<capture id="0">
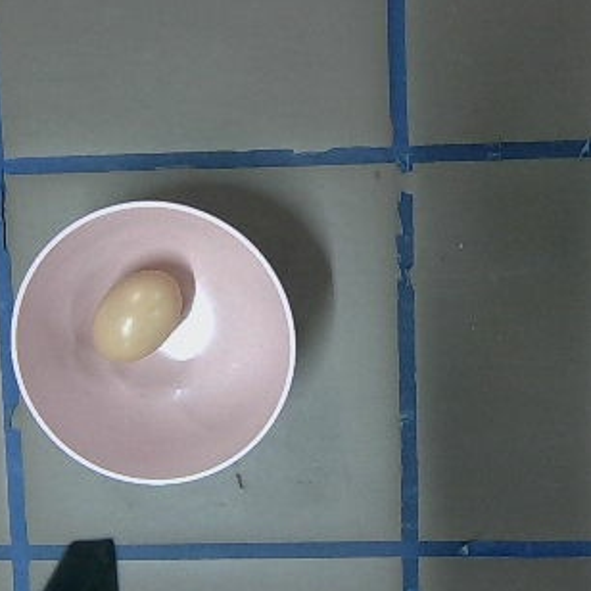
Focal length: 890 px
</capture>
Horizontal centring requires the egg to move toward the right.
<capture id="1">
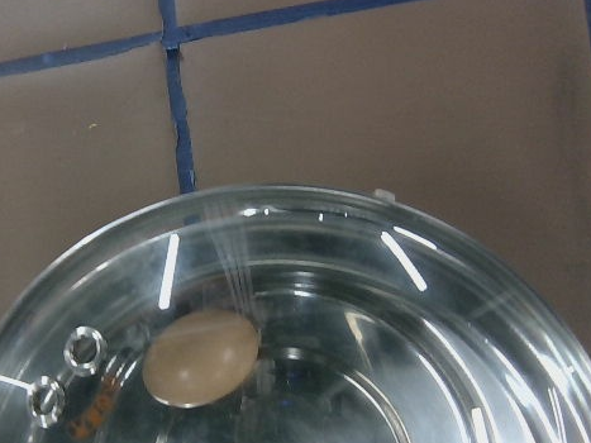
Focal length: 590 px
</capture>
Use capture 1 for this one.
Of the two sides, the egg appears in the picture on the left.
